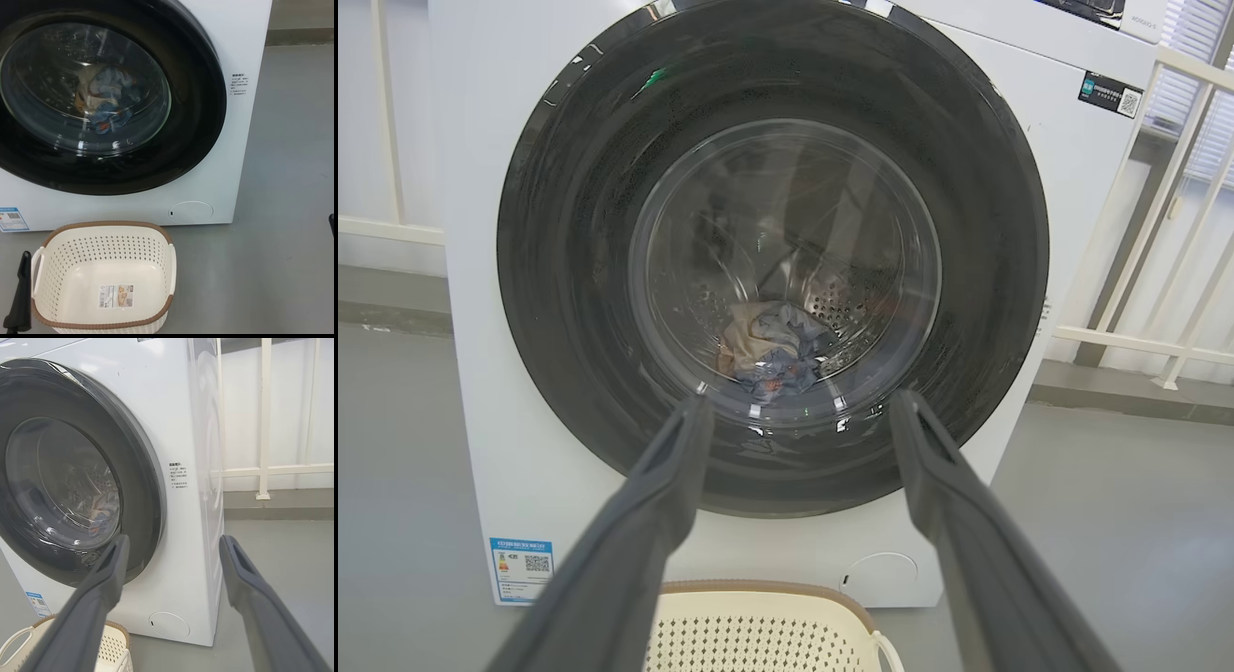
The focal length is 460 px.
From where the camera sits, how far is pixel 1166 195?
3.424ft

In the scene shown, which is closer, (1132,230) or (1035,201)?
(1035,201)

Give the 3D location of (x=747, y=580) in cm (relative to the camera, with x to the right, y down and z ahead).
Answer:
(-4.1, 26.1, 49.3)

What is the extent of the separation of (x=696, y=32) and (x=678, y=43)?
1.4 centimetres

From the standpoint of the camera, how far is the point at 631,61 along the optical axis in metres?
0.301

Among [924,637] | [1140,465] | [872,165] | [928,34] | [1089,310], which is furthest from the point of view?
[1089,310]

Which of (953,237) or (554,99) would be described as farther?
(953,237)

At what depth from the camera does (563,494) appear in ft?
1.580

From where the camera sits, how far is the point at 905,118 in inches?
13.40

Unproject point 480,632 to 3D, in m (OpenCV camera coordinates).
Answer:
(-0.343, 0.335, 0.524)

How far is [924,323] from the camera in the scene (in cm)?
44.4

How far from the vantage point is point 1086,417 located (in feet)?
3.923

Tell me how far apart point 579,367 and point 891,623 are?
514mm

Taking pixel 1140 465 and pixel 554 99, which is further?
pixel 1140 465

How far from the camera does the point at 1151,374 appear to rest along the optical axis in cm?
134.5

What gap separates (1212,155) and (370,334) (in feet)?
6.687

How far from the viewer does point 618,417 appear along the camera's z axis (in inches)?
16.41

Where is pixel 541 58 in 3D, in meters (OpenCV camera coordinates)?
(-0.169, -0.192, 0.313)

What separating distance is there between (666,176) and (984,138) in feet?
0.826

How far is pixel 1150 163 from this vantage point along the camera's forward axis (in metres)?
1.060

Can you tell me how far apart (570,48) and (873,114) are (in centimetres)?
22.0

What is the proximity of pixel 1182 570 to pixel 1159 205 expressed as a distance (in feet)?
2.736

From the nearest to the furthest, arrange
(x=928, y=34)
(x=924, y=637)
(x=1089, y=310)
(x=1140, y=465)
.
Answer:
1. (x=928, y=34)
2. (x=924, y=637)
3. (x=1140, y=465)
4. (x=1089, y=310)
